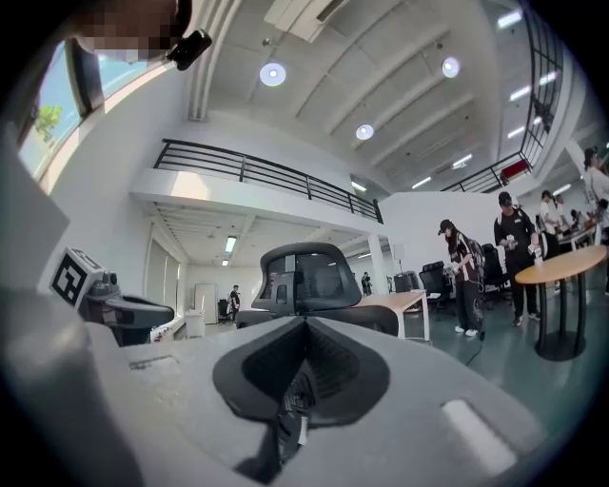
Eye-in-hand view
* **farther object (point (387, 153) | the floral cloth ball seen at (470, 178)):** not in view
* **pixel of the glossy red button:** not visible
* **measured depth of point (279, 288):** 33 cm
